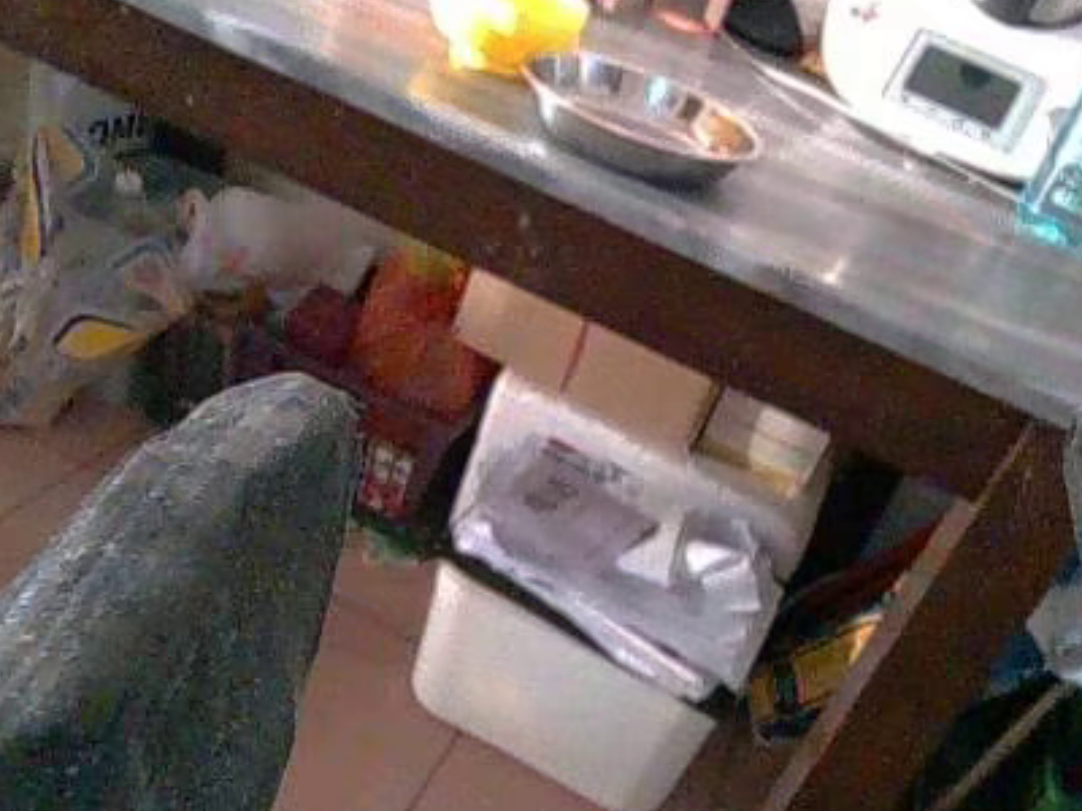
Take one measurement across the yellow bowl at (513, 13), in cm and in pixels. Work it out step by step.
Actual size ≈ 10.3 cm
Endpoints: (434, 13), (588, 13)
Size in the image = 588 − 434 = 154 px
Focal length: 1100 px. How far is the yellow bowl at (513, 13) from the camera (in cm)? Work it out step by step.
Distance from the camera = focal length × actual size / size in the image = 1100 × 10.3 / 154 = 73.6 cm
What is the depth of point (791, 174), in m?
0.781
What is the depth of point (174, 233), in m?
1.293
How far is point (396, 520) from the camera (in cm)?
139.8
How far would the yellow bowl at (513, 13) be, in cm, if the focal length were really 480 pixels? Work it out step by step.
Distance from the camera = focal length × actual size / size in the image = 480 × 10.3 / 154 = 32.1 cm
